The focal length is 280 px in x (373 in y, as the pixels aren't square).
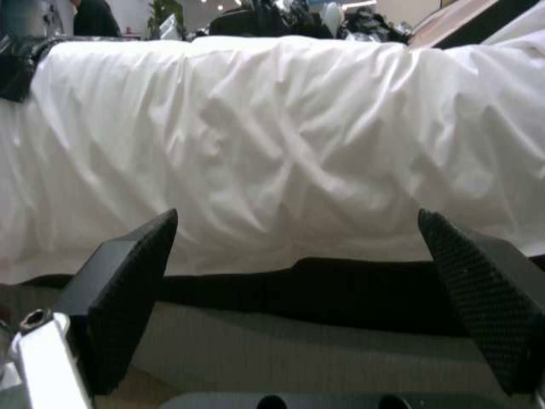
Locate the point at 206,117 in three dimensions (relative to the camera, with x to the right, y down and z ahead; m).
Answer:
(-0.098, -0.096, 0.405)

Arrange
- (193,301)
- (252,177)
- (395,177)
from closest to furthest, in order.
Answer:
(395,177) → (252,177) → (193,301)

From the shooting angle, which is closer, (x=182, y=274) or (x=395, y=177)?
(x=395, y=177)

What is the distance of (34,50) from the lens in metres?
0.426

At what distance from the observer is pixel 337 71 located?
0.383 meters

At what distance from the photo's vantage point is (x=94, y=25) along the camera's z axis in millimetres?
1674

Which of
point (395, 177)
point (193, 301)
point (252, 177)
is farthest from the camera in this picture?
point (193, 301)

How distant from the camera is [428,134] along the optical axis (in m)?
0.316

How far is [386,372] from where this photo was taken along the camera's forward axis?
1.444 ft

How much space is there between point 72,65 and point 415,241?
524mm

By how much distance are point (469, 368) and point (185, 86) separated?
54.8 cm

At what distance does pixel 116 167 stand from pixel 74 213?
3.96 inches

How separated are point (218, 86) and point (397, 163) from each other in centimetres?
25.6

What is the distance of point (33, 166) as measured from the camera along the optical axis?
1.407ft

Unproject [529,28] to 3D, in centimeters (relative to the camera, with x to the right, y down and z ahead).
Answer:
(32.7, -17.0, 35.6)

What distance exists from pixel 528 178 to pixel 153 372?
0.709 metres

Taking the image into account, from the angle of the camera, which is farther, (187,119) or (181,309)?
(181,309)

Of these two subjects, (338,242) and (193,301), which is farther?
(193,301)

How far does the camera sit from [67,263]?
496mm

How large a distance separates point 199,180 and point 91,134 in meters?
0.171

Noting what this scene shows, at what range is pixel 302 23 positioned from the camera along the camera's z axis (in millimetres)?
938

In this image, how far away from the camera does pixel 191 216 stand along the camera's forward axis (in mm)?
416

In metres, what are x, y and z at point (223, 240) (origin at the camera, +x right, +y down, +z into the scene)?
(-0.075, 0.039, 0.417)
